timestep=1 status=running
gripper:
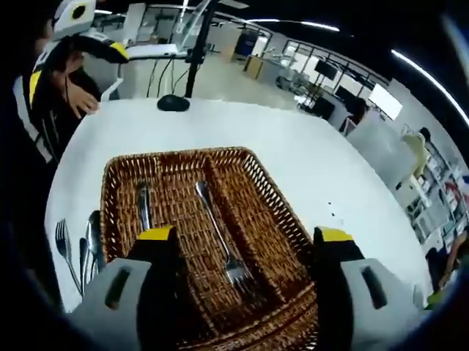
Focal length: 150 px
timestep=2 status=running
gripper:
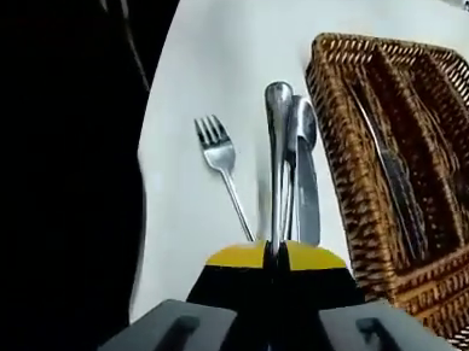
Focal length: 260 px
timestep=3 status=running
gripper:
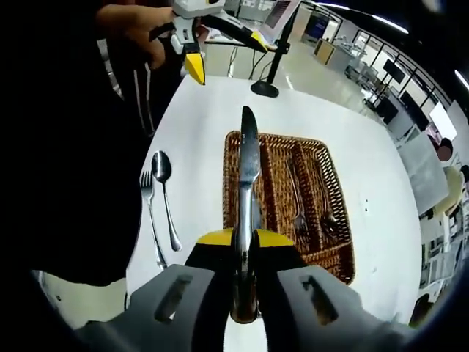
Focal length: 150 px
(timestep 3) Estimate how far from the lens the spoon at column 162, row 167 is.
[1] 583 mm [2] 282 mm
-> [2]
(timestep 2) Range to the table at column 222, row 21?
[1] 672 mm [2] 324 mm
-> [2]
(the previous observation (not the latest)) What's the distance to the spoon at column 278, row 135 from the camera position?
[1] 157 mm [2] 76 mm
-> [1]
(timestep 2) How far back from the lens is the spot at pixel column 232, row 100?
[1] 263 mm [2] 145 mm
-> [1]
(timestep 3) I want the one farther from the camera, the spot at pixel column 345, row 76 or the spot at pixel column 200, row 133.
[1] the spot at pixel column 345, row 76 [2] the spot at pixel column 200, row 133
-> [1]
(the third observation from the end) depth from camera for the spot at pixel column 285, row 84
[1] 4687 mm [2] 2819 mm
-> [1]
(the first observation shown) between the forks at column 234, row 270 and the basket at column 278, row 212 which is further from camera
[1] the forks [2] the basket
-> [2]
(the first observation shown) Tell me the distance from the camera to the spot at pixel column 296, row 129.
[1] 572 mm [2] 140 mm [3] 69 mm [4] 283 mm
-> [1]
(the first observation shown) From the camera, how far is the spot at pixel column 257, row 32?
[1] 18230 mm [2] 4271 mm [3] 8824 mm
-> [2]
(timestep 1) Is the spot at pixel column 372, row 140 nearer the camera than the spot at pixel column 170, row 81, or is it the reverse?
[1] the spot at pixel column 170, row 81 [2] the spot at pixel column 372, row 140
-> [2]
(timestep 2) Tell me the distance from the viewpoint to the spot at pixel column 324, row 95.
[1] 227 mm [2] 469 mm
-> [1]
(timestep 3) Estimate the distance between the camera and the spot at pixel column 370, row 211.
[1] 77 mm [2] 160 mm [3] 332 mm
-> [3]
